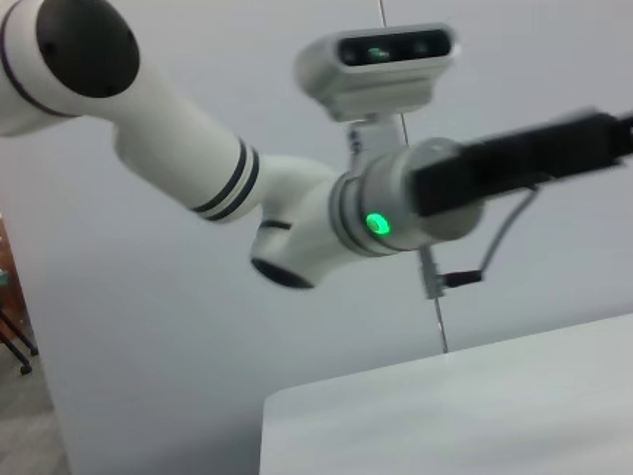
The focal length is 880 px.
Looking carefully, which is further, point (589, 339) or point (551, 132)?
point (589, 339)

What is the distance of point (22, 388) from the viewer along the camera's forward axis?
4.156 m

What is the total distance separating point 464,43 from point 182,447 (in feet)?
1.608

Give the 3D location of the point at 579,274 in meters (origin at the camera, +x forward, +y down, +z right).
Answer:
(0.889, 0.037, 0.268)

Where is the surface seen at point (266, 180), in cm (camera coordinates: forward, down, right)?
(62.2, -4.0, -3.5)

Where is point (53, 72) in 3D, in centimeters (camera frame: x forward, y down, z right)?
(49.8, -9.0, -14.2)

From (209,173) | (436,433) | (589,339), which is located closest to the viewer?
(209,173)

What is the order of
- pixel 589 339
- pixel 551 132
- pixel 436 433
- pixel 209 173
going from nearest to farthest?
pixel 551 132, pixel 209 173, pixel 436 433, pixel 589 339

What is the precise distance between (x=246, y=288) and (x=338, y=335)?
4.09 inches

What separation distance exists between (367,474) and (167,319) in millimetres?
327

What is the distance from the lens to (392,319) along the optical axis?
891 millimetres

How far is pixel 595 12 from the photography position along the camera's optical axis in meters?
0.853

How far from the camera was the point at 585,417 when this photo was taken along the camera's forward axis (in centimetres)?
64.8

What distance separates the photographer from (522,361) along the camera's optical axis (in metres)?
0.806

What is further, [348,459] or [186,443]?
[186,443]

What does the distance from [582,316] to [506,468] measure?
345 mm

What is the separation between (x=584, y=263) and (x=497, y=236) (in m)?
0.096

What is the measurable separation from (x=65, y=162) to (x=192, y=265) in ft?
0.499

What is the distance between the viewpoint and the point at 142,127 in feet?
1.795

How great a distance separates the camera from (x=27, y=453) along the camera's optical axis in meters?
3.189

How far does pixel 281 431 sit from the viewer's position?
756 millimetres

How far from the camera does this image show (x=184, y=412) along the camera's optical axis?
2.945 ft

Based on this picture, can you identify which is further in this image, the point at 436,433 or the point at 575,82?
the point at 575,82
